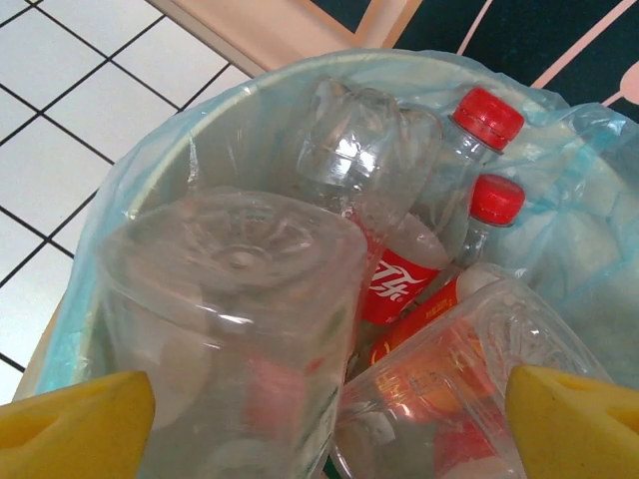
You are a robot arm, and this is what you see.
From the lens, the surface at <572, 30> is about 32.3 centimeters away.
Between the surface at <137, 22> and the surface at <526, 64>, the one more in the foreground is the surface at <526, 64>.
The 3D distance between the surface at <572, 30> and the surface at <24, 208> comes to 51.9 centimeters.
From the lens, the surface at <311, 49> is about 47.5 centimeters away.
